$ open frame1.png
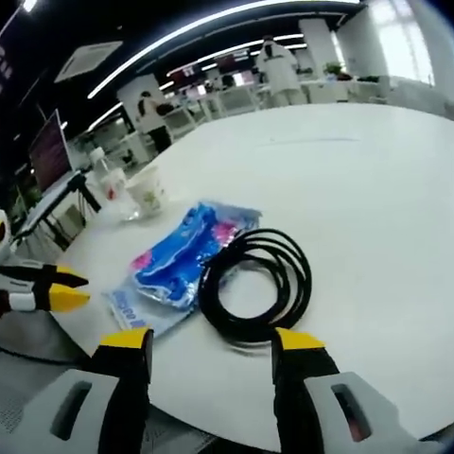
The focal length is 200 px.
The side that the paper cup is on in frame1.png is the left.
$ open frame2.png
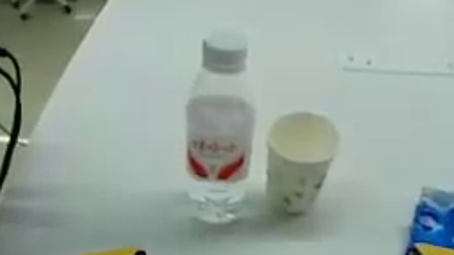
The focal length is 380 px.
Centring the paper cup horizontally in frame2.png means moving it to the left.
